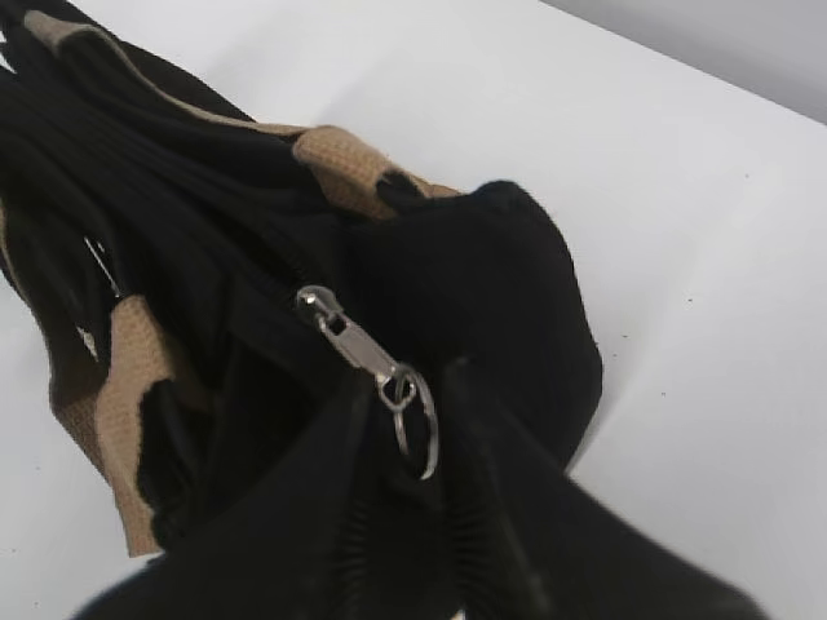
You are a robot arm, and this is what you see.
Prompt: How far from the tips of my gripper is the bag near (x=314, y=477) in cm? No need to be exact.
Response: 4 cm.

